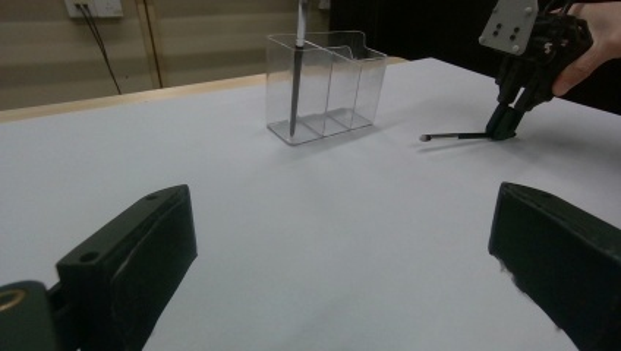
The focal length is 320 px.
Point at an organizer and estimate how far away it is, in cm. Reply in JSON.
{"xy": [343, 68], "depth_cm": 32.3}
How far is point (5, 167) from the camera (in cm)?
27.4
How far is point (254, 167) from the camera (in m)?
0.30
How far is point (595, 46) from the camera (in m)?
0.31
